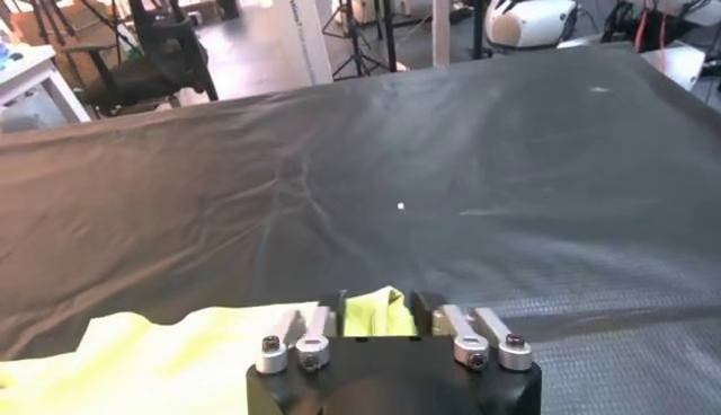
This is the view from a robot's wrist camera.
Input: How far away from the viewer does point <179, 76> sit?
Output: 70.0 inches
Input: Point <601, 65> is how far from point <179, 76>?
Output: 72.7 inches
Input: Point <140, 248> is how far from the camera?
Output: 12.3 inches
Input: How far apart, point to point, are point <660, 171> and point <570, 26>?
Output: 103.5 inches
Input: Can you tell how far point <660, 171> is from the camera?
Output: 11.2 inches
Input: From this vantage point, how far off is point <601, 65>?
Output: 16.9 inches
